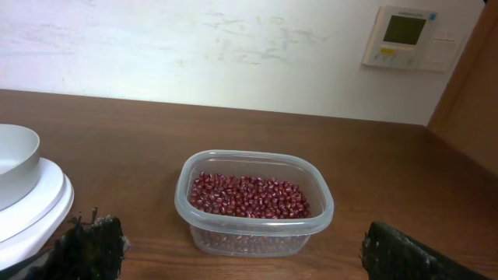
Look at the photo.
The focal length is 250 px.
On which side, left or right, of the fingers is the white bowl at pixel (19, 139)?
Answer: left
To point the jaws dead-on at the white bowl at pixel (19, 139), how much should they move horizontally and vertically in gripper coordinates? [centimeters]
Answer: left 26, then down 5
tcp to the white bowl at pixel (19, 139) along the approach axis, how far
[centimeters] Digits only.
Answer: 19
